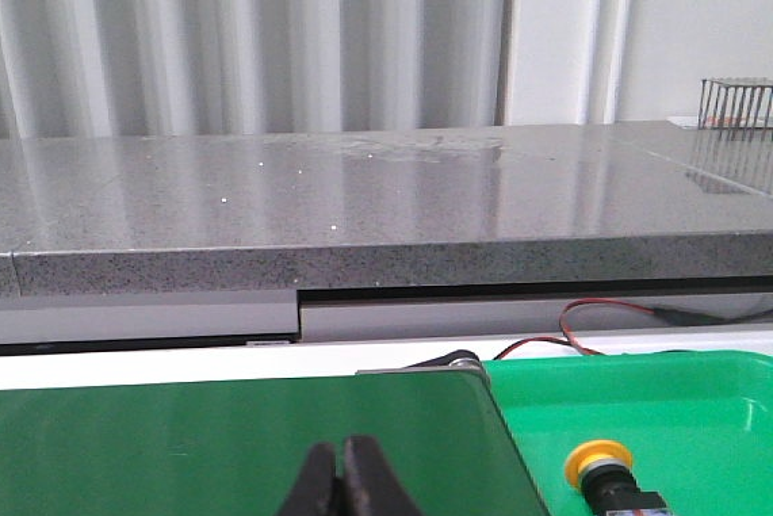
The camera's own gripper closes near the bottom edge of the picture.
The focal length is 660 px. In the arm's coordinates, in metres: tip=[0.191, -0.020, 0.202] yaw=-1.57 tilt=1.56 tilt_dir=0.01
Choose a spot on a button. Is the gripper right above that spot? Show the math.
Button: pixel (624, 509)
Going straight down, the gripper lands: below the image
Error right in the image ≈ 0.136 m
Error up in the image ≈ 0.186 m
Image right, in the arm's axes = (cos(yaw), sin(yaw)) = (cos(-1.57), sin(-1.57)) = (0.001, -1.000)
Image up, in the arm's axes = (-sin(yaw), cos(yaw)) = (1.000, 0.001)
Move = error right * image right + error up * image up = 0.136 * (0.001, -1.000) + 0.186 * (1.000, 0.001) = (0.186, -0.136) m
Target = tip + move = (0.191, -0.020) + (0.186, -0.136) = (0.377, -0.156) m
Length of the move = sqrt(0.186^2 + (-0.136)^2) = 0.230 m
Lined up (within 0.02 m)? 0.230 >= 0.02, so no
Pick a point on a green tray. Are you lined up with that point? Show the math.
Green tray: pixel (692, 405)
Going straight down, the gripper lands: below the image
Error right in the image ≈ 0.239 m
Error up in the image ≈ 0.326 m
Image right, in the arm's axes = (cos(yaw), sin(yaw)) = (cos(-1.57), sin(-1.57)) = (0.001, -1.000)
Image up, in the arm's axes = (-sin(yaw), cos(yaw)) = (1.000, 0.001)
Move = error right * image right + error up * image up = 0.239 * (0.001, -1.000) + 0.326 * (1.000, 0.001) = (0.326, -0.239) m
Target = tip + move = (0.191, -0.020) + (0.326, -0.239) = (0.517, -0.259) m
Length of the move = sqrt(0.326^2 + (-0.239)^2) = 0.404 m
Lined up (within 0.02 m)? 0.404 >= 0.02, so no
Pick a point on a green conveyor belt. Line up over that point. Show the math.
Green conveyor belt: pixel (191, 476)
Going straight down, the gripper lands: below the image
Error right in the image ≈ -0.078 m
Error up in the image ≈ 0.170 m
Image right, in the arm's axes = (cos(yaw), sin(yaw)) = (cos(-1.57), sin(-1.57)) = (0.001, -1.000)
Image up, in the arm's axes = (-sin(yaw), cos(yaw)) = (1.000, 0.001)
Move = error right * image right + error up * image up = -0.078 * (0.001, -1.000) + 0.170 * (1.000, 0.001) = (0.170, 0.078) m
Target = tip + move = (0.191, -0.020) + (0.170, 0.078) = (0.361, 0.058) m
Length of the move = sqrt(0.170^2 + 0.078^2) = 0.187 m
Lined up before the move (within 0.02 m)? 0.187 >= 0.02, so no
